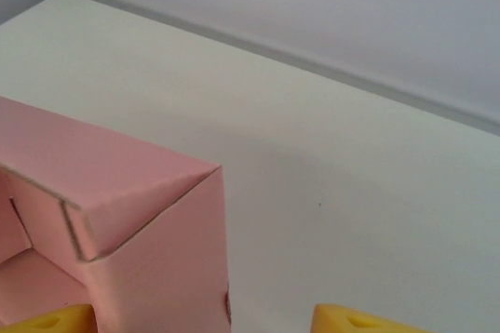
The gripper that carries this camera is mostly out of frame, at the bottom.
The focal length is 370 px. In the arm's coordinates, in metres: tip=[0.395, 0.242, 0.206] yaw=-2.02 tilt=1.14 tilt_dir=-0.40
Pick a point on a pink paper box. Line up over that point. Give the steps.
Pink paper box: pixel (101, 218)
Spot straight below the gripper: below the image
Gap right in the image ≈ -0.016 m
Gap up in the image ≈ 0.009 m
Image right, in the arm's axes = (cos(yaw), sin(yaw)) = (cos(-2.02), sin(-2.02)) = (-0.434, -0.901)
Image up, in the arm's axes = (-sin(yaw), cos(yaw)) = (0.901, -0.434)
Move = gap right × image right + gap up × image up = -0.016 × (-0.434, -0.901) + 0.009 × (0.901, -0.434) = (0.015, 0.011) m
Goal = tip + move = (0.395, 0.242) + (0.015, 0.011) = (0.410, 0.253) m
Length of the move = √(0.015² + 0.011²) = 0.019 m
Already lined up (within 0.02 m)? 0.019 < 0.02, so yes
